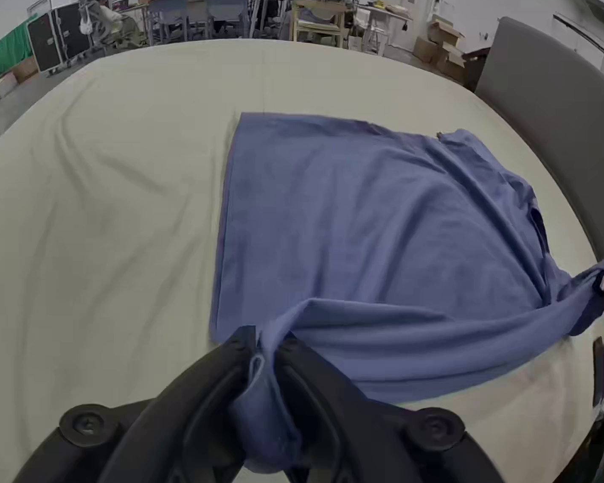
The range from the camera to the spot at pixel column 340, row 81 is 55 cm.
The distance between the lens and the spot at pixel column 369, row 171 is 34 cm.
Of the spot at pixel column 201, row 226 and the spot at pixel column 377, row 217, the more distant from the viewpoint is the spot at pixel column 377, row 217.
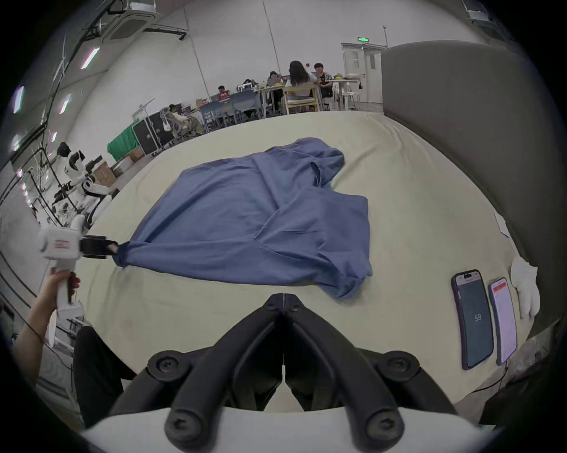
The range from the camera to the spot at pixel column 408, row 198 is 31 cm.
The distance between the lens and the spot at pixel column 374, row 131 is 62 cm.
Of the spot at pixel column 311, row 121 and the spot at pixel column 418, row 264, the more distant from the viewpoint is the spot at pixel column 311, row 121.
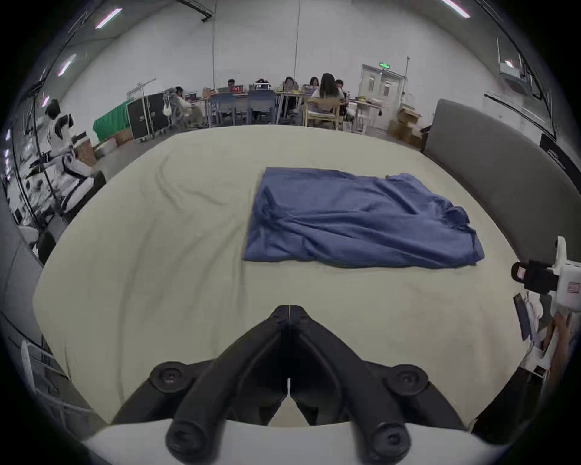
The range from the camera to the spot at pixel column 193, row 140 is 81 cm.
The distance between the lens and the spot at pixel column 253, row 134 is 83 cm.
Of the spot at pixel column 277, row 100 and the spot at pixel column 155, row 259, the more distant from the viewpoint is the spot at pixel column 277, row 100.
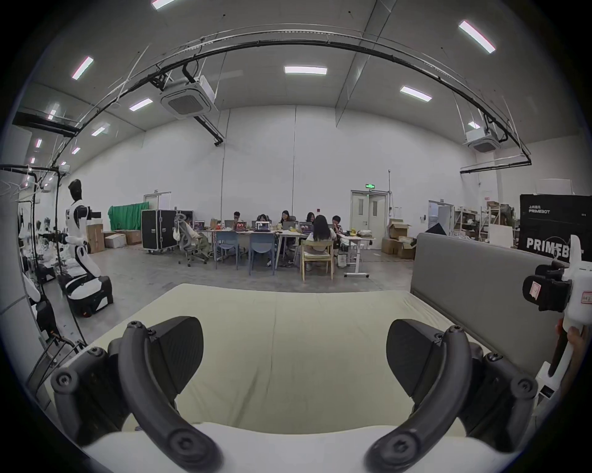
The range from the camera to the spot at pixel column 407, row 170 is 593 cm.
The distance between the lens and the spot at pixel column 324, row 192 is 601 cm.
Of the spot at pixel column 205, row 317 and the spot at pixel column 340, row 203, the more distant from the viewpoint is the spot at pixel column 340, row 203.
